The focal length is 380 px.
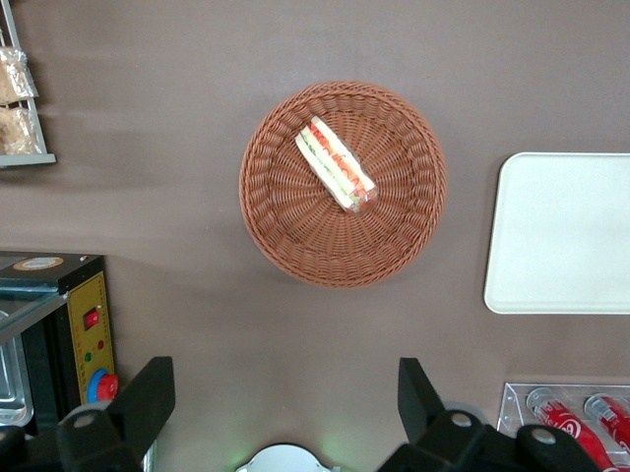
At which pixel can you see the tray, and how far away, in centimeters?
(562,236), 61.5 centimeters

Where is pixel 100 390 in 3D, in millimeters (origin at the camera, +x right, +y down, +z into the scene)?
(-338, 234, 592)

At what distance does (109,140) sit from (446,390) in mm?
704

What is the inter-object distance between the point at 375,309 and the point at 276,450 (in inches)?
12.53

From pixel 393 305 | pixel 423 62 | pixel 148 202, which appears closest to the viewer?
pixel 423 62

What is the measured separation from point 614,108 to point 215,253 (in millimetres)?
650

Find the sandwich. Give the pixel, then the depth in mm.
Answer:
(336, 165), 486 mm

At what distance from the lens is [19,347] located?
52.0cm

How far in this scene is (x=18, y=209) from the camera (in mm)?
601

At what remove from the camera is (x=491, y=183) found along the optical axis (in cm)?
59.5

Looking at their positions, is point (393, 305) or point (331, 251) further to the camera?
point (393, 305)

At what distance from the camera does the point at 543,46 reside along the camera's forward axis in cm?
54.4

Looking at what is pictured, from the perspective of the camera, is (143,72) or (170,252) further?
(170,252)

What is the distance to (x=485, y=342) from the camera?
666mm

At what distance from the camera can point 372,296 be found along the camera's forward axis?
64.2cm

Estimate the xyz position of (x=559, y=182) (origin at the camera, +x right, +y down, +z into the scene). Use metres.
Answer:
(0.378, -0.092, 0.592)

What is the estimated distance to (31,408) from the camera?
1.787 ft

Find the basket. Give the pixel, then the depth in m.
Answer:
(285, 226), 0.598 m

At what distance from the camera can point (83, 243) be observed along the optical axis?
0.615m

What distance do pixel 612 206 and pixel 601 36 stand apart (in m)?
0.251
